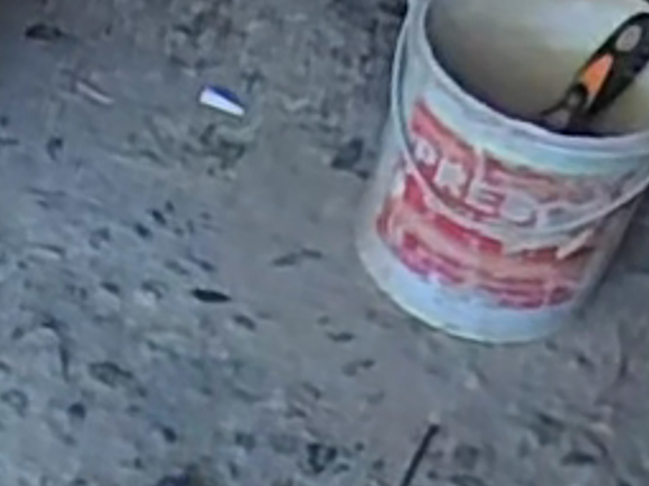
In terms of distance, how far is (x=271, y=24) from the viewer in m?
1.16

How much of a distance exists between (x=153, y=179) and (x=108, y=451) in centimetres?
25.9

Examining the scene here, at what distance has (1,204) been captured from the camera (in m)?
1.03

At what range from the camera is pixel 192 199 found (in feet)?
3.50

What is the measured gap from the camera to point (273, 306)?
1.00 meters

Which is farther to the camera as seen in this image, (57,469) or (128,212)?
(128,212)

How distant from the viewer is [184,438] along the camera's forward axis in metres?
0.90

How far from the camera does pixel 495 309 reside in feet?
3.33

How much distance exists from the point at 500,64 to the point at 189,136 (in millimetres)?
232

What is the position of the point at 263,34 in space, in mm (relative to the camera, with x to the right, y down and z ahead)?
(-48, -163, 1157)

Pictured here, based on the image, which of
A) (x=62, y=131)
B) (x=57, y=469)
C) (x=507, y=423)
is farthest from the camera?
(x=62, y=131)

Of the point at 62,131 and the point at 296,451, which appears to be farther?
the point at 62,131

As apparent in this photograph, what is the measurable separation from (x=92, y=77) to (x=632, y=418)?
0.47m

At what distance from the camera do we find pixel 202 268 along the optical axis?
3.336 ft

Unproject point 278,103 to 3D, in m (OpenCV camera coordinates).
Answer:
(-0.035, -0.107, 1.130)

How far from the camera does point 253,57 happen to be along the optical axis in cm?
114.8

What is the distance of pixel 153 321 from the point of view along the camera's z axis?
3.204 feet

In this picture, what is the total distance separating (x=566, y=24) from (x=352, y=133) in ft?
0.60

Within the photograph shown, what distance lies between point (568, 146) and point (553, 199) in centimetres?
3.9

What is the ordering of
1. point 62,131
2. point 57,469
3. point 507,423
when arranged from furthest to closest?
point 62,131, point 507,423, point 57,469

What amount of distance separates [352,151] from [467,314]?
0.17 metres

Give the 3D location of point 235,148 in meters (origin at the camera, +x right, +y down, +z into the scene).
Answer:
(-0.066, -0.070, 1.105)
